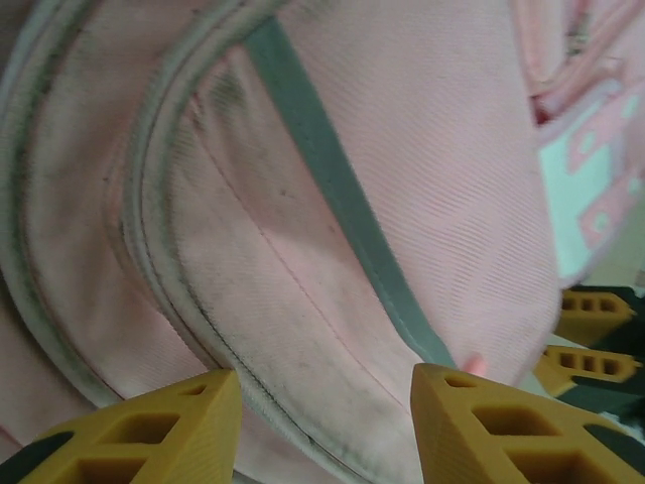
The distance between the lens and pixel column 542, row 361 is 262 mm.
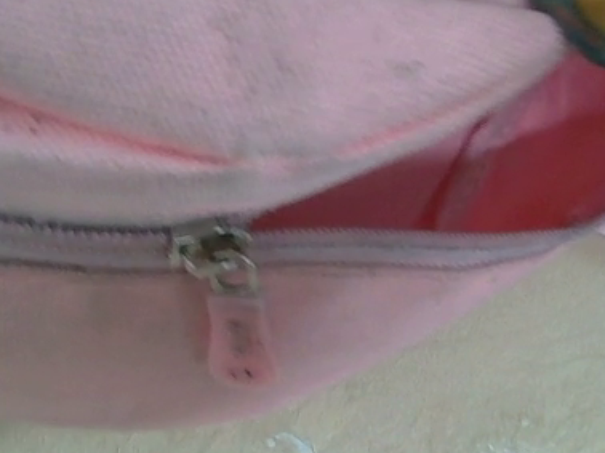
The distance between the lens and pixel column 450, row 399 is 202 mm.
